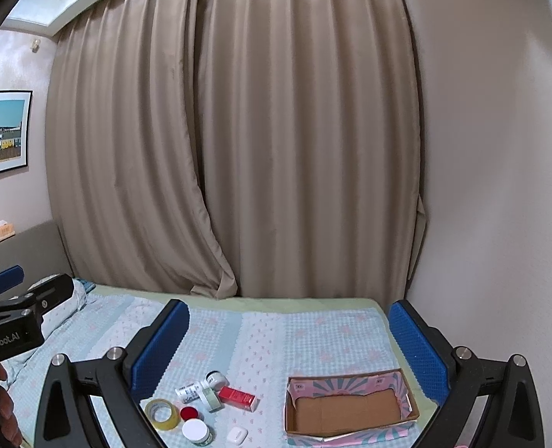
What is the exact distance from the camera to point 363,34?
0.591m

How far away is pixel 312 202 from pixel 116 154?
962 mm

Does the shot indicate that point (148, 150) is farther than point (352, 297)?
No

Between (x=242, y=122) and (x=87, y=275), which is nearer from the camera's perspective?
(x=242, y=122)

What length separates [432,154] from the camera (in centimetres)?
73.0

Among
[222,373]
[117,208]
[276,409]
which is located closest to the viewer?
[276,409]

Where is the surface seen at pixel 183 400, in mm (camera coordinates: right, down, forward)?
(-278, 509, 507)

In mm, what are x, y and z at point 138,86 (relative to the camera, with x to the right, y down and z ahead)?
(-632, -621, 804)

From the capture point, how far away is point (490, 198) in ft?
1.412

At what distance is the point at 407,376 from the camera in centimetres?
54.7

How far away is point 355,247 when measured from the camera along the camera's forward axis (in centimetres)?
99.0

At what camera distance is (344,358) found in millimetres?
662

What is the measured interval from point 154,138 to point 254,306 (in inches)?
33.24

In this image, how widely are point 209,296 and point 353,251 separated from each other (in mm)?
696

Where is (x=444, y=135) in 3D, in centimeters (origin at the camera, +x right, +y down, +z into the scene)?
(57.5, -31.1, 62.2)

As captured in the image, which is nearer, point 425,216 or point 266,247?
point 425,216

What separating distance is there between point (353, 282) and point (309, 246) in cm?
29.2

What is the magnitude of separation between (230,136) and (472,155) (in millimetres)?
863

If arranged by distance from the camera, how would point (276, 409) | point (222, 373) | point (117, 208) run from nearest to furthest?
point (276, 409), point (222, 373), point (117, 208)

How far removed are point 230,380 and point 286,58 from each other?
3.577 ft

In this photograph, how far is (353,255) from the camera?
100.7 centimetres

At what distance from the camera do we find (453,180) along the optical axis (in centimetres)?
61.2

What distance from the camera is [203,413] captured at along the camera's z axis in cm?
47.8
